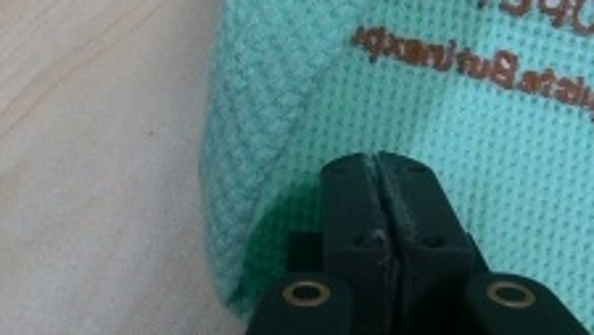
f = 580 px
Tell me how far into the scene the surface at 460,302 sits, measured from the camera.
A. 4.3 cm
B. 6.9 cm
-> B
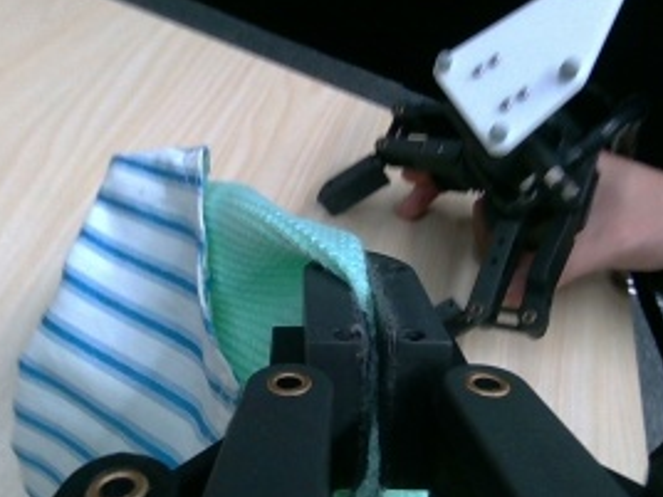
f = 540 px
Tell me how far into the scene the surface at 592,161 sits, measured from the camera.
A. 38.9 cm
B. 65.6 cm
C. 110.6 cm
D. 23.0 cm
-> D
